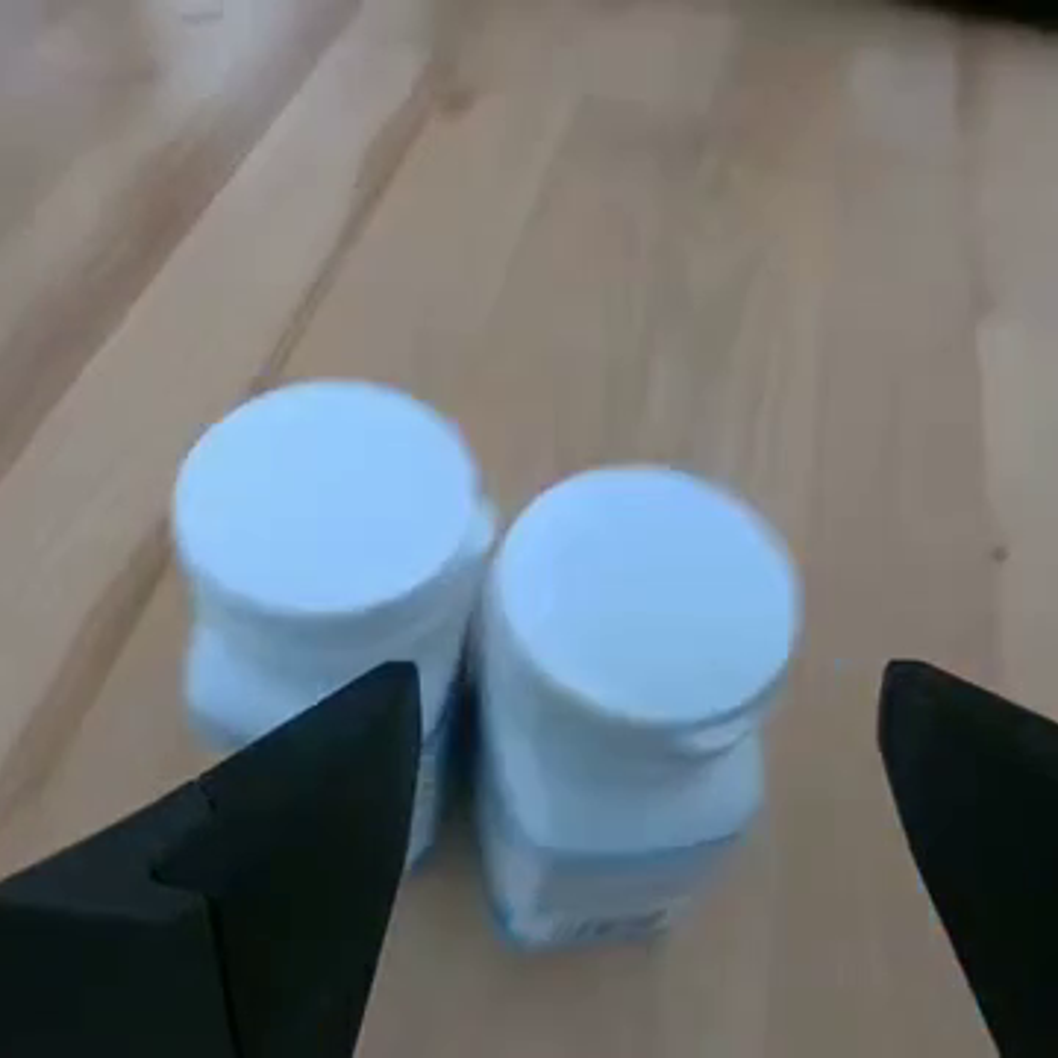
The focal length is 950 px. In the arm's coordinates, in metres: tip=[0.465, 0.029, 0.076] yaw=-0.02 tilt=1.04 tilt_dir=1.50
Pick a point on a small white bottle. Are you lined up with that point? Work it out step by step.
Small white bottle: pixel (333, 518)
Spot straight below the gripper: (645, 703)
Gap right in the image ~ -0.039 m
Gap up in the image ~ 0.022 m
Image right, in the arm's axes = (cos(yaw), sin(yaw)) = (cos(-0.02), sin(-0.02)) = (1.000, -0.020)
Image up, in the arm's axes = (-sin(yaw), cos(yaw)) = (0.020, 1.000)
Move = gap right * image right + gap up * image up = -0.039 * (1.000, -0.020) + 0.022 * (0.020, 1.000) = (-0.039, 0.023) m
Goal = tip + move = (0.465, 0.029) + (-0.039, 0.023) = (0.426, 0.052) m
Length of the move = sqrt((-0.039)**2 + 0.023**2) = 0.045 m
Lined up (within 0.02 m)? 0.045 >= 0.02, so no
